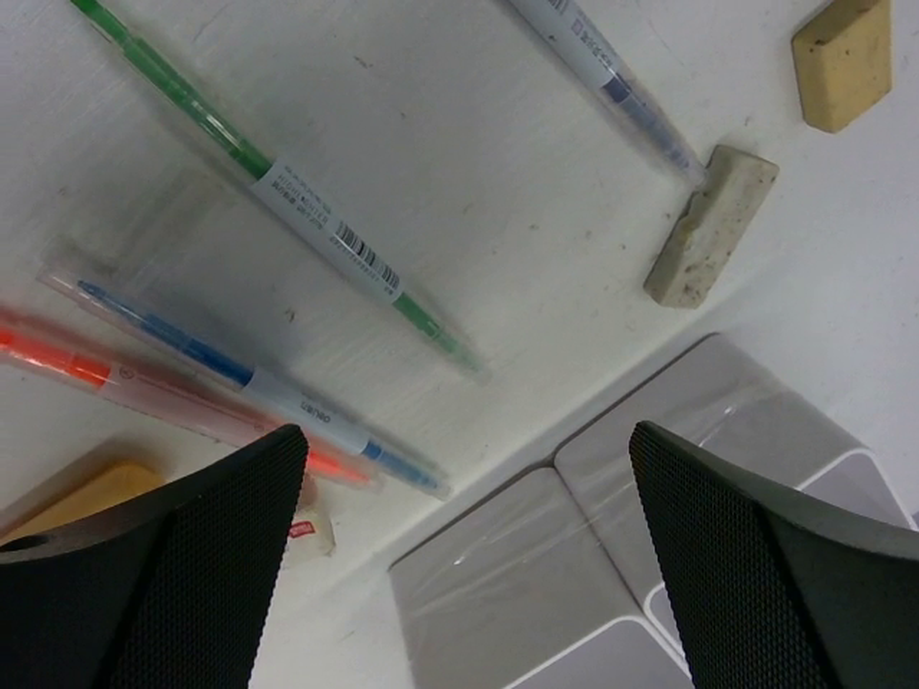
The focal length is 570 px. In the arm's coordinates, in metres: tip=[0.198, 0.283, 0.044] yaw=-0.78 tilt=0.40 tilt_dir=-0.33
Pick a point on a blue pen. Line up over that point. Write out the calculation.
Blue pen: at (286, 399)
Going straight down, the gripper lands at: (422, 335)
Error right in the picture ≈ -0.043 m
Error up in the picture ≈ -0.008 m
Picture right, in the arm's axes = (cos(yaw), sin(yaw)) = (cos(-0.78), sin(-0.78)) = (0.711, -0.703)
Picture up, in the arm's axes = (-sin(yaw), cos(yaw)) = (0.703, 0.711)
Move = error right × picture right + error up × picture up = -0.043 × (0.711, -0.703) + (-0.008) × (0.703, 0.711) = (-0.036, 0.025) m
Goal = tip + move = (0.198, 0.283) + (-0.036, 0.025) = (0.162, 0.308) m
Length of the move = √((-0.036)² + 0.025²) = 0.044 m
Lined up already (within 0.02 m)? 0.044 ≥ 0.02, so no
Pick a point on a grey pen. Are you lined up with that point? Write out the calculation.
Grey pen: at (610, 85)
Going straight down, the gripper lands at: (422, 335)
Error right in the picture ≈ 0.055 m
Error up in the picture ≈ 0.068 m
Picture right, in the arm's axes = (cos(yaw), sin(yaw)) = (cos(-0.78), sin(-0.78)) = (0.711, -0.703)
Picture up, in the arm's axes = (-sin(yaw), cos(yaw)) = (0.703, 0.711)
Move = error right × picture right + error up × picture up = 0.055 × (0.711, -0.703) + 0.068 × (0.703, 0.711) = (0.087, 0.010) m
Goal = tip + move = (0.198, 0.283) + (0.087, 0.010) = (0.285, 0.293) m
Length of the move = √(0.087² + 0.010²) = 0.088 m
Lined up (within 0.02 m)? 0.088 ≥ 0.02, so no
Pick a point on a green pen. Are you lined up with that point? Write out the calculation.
Green pen: at (323, 230)
Going straight down, the gripper lands at: (422, 335)
Error right in the picture ≈ -0.024 m
Error up in the picture ≈ 0.041 m
Picture right, in the arm's axes = (cos(yaw), sin(yaw)) = (cos(-0.78), sin(-0.78)) = (0.711, -0.703)
Picture up, in the arm's axes = (-sin(yaw), cos(yaw)) = (0.703, 0.711)
Move = error right × picture right + error up × picture up = -0.024 × (0.711, -0.703) + 0.041 × (0.703, 0.711) = (0.012, 0.046) m
Goal = tip + move = (0.198, 0.283) + (0.012, 0.046) = (0.210, 0.329) m
Length of the move = √(0.012² + 0.046²) = 0.048 m
Lined up (within 0.02 m)? 0.048 ≥ 0.02, so no
